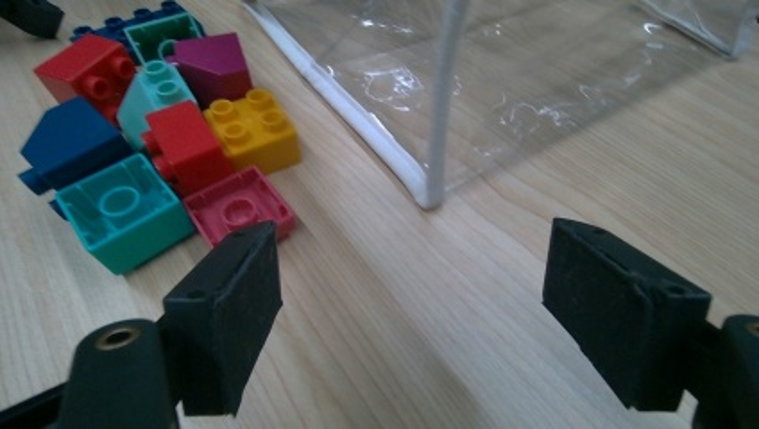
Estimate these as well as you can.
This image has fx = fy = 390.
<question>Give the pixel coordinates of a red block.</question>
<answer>(x=188, y=142)</answer>
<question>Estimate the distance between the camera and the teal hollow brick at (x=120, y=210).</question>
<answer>roughly 140 millimetres</answer>
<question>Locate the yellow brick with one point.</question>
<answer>(x=249, y=126)</answer>
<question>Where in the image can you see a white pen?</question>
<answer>This photo doesn't show any white pen.</answer>
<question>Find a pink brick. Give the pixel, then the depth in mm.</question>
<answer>(x=240, y=208), 153 millimetres</answer>
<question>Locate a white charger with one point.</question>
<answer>I can't answer that: there isn't a white charger in the photo.</answer>
